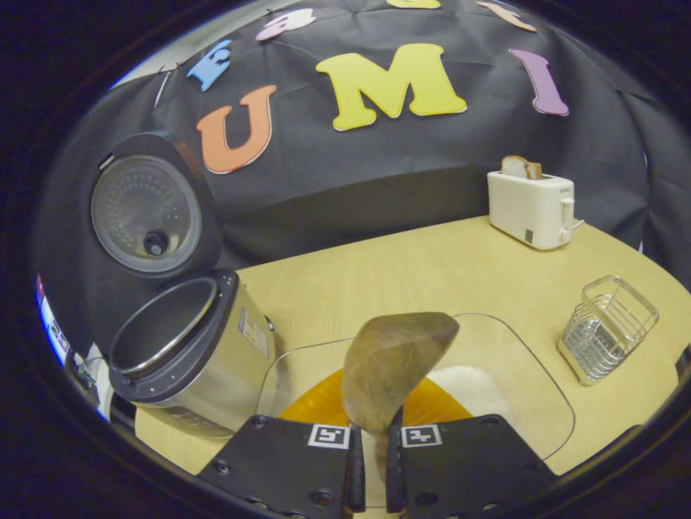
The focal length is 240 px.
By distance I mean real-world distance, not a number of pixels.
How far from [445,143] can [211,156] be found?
0.723 metres

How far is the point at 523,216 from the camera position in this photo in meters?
0.405

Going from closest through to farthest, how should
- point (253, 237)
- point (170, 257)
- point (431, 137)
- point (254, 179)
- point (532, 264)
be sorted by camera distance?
point (170, 257) → point (532, 264) → point (431, 137) → point (254, 179) → point (253, 237)

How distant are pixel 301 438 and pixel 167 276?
38.6 cm

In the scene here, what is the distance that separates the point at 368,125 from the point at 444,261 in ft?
1.442

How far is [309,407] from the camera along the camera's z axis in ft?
0.281

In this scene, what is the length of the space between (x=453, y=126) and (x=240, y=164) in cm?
62.4

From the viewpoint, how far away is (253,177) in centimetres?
65.8

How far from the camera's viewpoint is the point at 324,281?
20.58 inches

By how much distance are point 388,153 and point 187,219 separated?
499mm

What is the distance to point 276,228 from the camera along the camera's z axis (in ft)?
2.406

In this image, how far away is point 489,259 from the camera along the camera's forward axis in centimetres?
43.2

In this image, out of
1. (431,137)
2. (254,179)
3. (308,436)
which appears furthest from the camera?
(254,179)

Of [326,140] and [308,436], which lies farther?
[326,140]

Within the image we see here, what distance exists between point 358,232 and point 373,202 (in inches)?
4.58

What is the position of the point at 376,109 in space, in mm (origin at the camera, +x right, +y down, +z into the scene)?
(68, -450, 506)

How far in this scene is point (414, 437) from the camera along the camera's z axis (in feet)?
0.183

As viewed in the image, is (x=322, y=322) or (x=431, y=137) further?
(x=431, y=137)

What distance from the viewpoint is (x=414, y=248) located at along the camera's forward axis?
56.2 cm

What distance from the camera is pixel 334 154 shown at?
0.588 m

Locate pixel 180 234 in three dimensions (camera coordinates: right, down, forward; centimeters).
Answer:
(-24.4, -4.8, 28.5)

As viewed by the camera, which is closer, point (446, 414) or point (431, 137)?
point (446, 414)

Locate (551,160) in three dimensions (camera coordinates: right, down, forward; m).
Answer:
(0.581, -0.357, 0.436)
